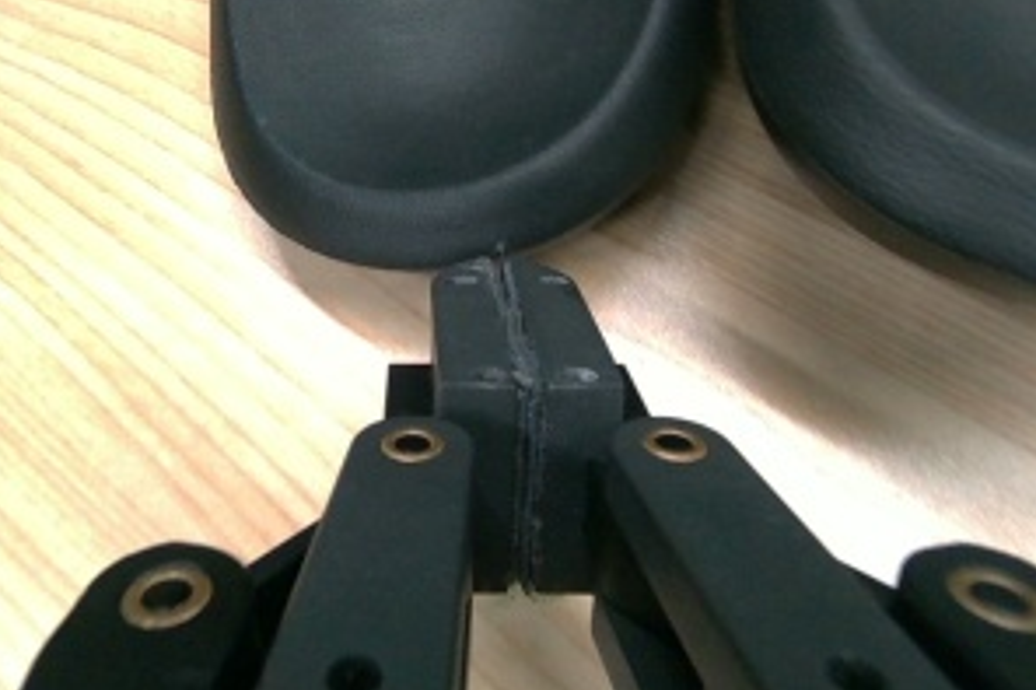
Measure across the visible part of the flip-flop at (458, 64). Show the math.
Physical size ≈ 7.6 cm
Edge pixels: (215, 64), (708, 64)
Apparent size = 708 - 215 = 493 px
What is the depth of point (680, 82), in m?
0.107
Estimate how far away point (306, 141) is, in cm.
11.1
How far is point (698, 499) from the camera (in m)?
0.063
